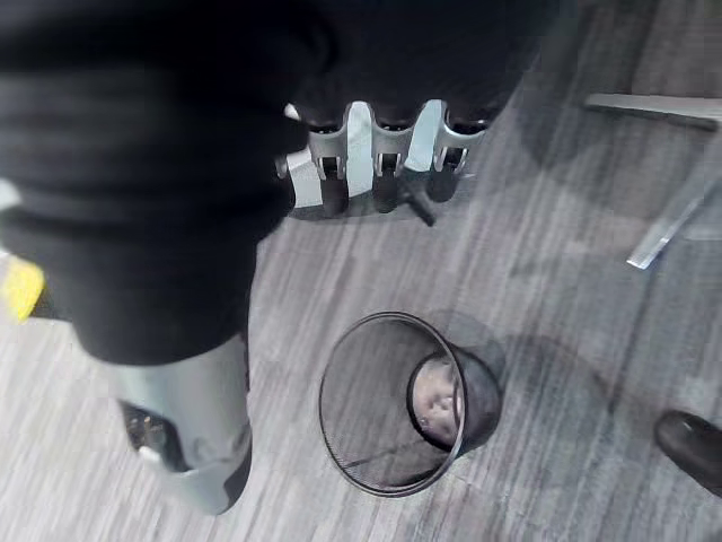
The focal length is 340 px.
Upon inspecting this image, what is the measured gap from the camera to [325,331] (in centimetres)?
79.9

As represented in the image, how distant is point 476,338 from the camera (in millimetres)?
643

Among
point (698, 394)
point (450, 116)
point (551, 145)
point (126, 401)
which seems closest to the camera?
point (126, 401)

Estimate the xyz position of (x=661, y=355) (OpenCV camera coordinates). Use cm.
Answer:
(48.5, 11.1, 53.0)

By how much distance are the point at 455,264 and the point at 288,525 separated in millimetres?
670

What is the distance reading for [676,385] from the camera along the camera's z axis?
51.5cm

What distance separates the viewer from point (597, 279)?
0.582 m

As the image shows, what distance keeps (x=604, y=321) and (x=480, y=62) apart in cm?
64.5

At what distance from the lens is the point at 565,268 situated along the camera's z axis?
60.5 cm

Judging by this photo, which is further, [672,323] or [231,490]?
[672,323]

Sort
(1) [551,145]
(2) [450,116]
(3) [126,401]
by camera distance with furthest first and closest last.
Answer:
(1) [551,145]
(2) [450,116]
(3) [126,401]

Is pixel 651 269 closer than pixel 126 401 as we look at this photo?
No

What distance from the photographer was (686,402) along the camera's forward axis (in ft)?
1.653

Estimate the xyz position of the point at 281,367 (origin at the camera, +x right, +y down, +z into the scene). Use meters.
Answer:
(-0.170, 0.202, 0.828)

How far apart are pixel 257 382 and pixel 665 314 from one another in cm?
81.4

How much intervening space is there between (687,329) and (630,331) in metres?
0.075

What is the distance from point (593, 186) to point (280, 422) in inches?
31.70

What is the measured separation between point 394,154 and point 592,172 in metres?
0.650

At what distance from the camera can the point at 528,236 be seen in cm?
64.1

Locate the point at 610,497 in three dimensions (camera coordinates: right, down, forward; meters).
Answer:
(0.400, 0.329, 0.521)

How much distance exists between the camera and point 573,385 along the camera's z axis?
0.567 meters

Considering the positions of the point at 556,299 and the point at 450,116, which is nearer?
the point at 450,116

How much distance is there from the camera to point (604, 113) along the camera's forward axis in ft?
2.042
